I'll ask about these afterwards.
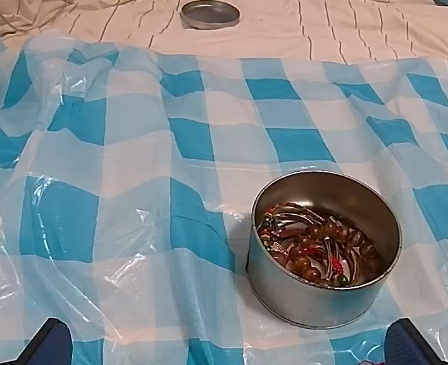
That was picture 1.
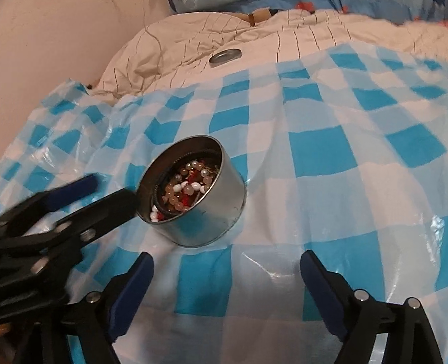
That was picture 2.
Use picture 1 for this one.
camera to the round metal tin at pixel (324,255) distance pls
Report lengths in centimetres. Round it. ~25cm
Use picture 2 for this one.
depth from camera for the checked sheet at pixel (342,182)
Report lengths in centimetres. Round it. ~14cm
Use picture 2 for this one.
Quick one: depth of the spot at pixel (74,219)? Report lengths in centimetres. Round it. ~8cm
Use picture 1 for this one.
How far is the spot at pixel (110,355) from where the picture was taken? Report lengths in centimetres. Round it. ~21cm
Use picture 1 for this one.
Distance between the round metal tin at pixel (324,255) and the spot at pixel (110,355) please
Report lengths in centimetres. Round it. ~15cm
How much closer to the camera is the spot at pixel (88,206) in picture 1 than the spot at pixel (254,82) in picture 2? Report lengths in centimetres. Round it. 9cm
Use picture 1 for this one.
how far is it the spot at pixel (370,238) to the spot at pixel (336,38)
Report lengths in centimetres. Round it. ~47cm
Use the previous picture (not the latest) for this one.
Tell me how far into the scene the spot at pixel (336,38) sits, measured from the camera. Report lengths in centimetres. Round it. ~62cm
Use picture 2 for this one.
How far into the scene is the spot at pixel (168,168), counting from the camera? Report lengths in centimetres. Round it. ~22cm
